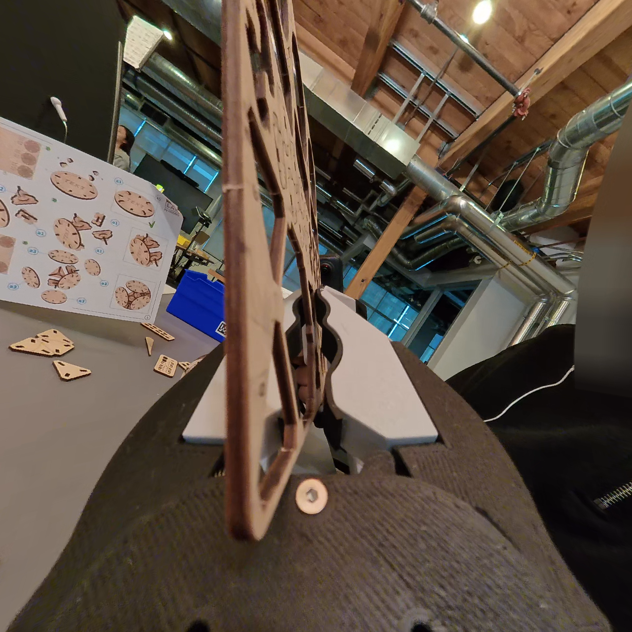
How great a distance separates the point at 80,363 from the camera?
0.27 metres

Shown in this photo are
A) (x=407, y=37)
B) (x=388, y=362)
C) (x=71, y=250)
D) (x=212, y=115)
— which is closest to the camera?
(x=388, y=362)

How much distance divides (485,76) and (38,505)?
3505 mm

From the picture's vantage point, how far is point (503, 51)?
82.35 inches

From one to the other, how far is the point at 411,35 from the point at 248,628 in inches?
140.21

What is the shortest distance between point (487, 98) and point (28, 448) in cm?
359.7

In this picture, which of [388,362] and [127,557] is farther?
[388,362]

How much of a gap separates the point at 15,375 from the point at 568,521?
44.3cm

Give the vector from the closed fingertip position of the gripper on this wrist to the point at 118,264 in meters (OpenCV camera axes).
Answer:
(-0.233, -0.046, 0.160)

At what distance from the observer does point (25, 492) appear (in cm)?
14.5

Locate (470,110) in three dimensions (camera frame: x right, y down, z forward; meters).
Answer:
(1.491, -1.987, 2.559)

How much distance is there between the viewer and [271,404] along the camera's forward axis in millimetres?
72

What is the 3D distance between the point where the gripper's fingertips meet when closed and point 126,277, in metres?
0.28

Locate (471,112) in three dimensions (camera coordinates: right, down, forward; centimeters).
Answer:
(150.9, -197.3, 257.3)

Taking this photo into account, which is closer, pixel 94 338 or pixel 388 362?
pixel 388 362

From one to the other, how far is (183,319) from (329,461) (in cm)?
43.1

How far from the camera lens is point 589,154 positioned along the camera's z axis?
7.581ft

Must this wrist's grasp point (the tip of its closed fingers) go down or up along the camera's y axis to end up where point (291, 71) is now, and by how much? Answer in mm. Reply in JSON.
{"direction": "up", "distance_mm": 82}

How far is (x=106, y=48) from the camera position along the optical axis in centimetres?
40.4

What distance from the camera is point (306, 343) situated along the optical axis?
4.82 inches

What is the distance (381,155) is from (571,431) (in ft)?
9.84

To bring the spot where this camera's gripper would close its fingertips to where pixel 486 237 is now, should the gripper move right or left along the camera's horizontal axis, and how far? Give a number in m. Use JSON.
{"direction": "right", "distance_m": 1.692}

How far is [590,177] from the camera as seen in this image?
244.4 cm

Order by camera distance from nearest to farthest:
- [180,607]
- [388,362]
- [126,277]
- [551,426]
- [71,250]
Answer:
[180,607] < [388,362] < [551,426] < [71,250] < [126,277]

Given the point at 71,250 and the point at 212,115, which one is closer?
the point at 71,250

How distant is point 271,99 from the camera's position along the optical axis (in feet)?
0.23

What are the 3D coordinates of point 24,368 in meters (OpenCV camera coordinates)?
(-0.241, 0.044, 0.219)
